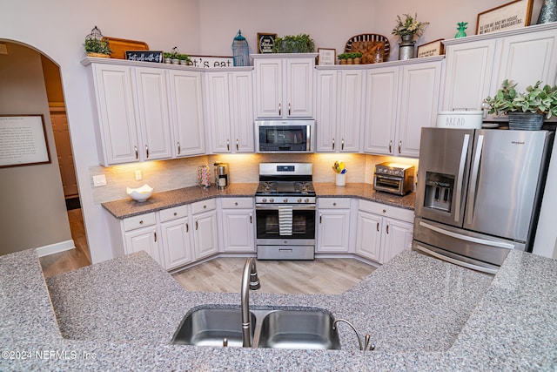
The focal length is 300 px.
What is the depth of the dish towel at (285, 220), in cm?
377.0
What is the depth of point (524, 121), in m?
2.31
